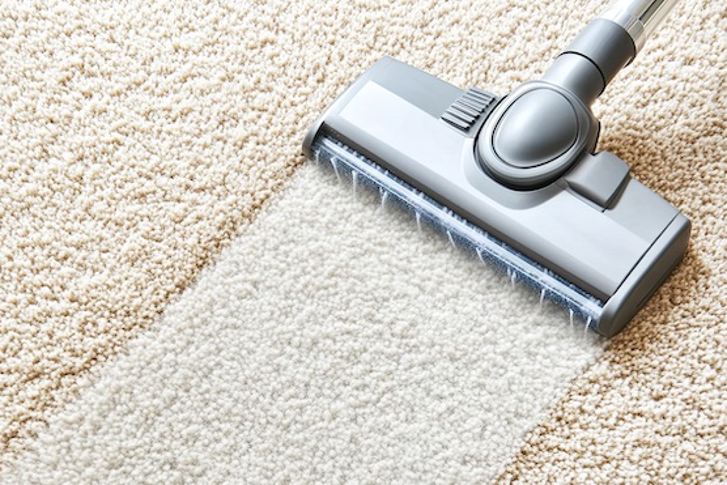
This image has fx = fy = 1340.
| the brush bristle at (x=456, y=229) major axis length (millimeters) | 240 |
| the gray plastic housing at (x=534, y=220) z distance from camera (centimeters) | 92.8 |
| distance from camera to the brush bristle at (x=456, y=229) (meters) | 0.961 |
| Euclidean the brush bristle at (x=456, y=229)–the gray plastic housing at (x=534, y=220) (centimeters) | 6.0 |
